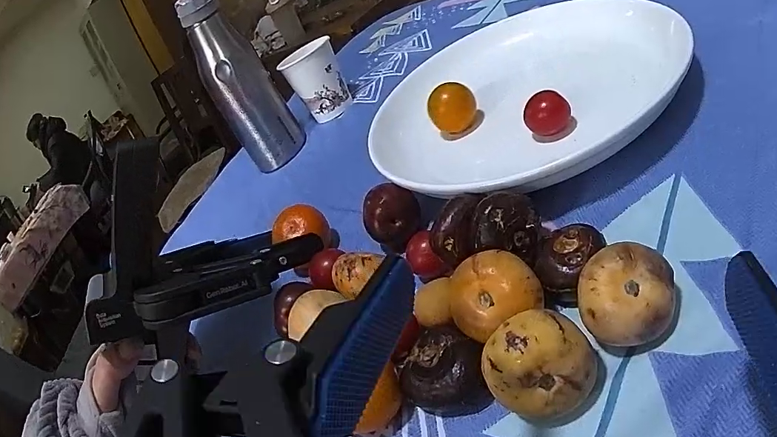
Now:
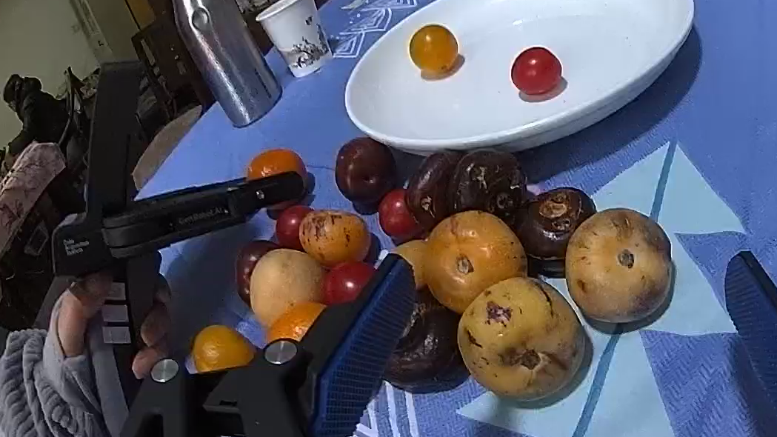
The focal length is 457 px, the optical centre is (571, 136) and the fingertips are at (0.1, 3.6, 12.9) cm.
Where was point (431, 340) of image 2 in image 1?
[458, 368]
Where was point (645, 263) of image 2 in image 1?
[649, 291]
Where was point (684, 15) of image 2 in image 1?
[685, 49]
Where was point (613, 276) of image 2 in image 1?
[620, 305]
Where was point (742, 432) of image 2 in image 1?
out of view
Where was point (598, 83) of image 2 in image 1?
[607, 121]
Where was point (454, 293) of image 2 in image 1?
[477, 325]
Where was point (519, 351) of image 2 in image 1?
[536, 375]
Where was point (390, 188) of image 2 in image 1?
[415, 230]
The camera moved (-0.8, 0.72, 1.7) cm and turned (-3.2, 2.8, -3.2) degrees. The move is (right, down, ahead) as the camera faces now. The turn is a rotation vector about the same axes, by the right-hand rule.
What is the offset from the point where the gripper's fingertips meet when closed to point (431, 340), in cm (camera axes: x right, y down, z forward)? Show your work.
In image 1: (458, 368)
Lens distortion: too large to triangulate
Estimated depth ≈ 16.1 cm
Right of the camera ≈ -5.5 cm
Down from the camera ≈ 8.0 cm
Offset = (right, down, depth) - fingertips = (-5.5, 8.0, 16.1) - (0.1, 3.6, 12.9) = (-5.6, 4.4, 3.2) cm
Is that point where the fingertips would close? no
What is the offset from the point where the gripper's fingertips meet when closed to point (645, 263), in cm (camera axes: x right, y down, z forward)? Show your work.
In image 1: (649, 291)
Lens distortion: small
Corrected for the turn = (649, 291) rotated by (3.2, -2.8, 3.2) degrees = (617, 266)
Disparity in x = 617 - 645 = -28 px
Pixels from centre = 617 - 571 = 46 px
Depth = (focal length * move right - pixels from centre * move ahead) / disparity = (457 * (-0.8) - 46 * 1.7) / (-28) = (-365.6 - 78.2) / (-28) = -443.8 / (-28) = 15.8 cm
Right of the camera ≈ 2.7 cm
Down from the camera ≈ 4.6 cm
Offset = (right, down, depth) - fingertips = (2.7, 4.6, 15.8) - (0.1, 3.6, 12.9) = (2.6, 1.0, 2.9) cm
Is that point where the fingertips would close? no
